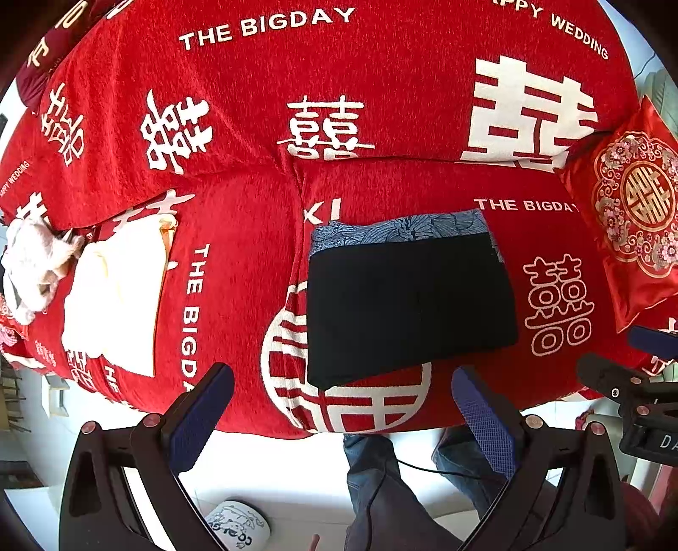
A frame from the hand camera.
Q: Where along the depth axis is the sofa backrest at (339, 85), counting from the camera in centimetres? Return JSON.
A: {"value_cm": 35.4}
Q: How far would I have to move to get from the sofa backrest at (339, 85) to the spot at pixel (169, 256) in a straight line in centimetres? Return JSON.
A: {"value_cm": 46.7}
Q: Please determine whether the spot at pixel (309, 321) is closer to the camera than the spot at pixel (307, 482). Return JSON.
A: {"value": true}
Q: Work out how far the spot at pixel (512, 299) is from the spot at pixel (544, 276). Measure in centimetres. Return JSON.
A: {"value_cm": 13.2}
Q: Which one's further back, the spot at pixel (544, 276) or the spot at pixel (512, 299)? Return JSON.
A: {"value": "spot at pixel (544, 276)"}
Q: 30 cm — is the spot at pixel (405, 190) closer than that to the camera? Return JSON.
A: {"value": false}
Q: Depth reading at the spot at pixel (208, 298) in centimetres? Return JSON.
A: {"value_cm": 41.5}
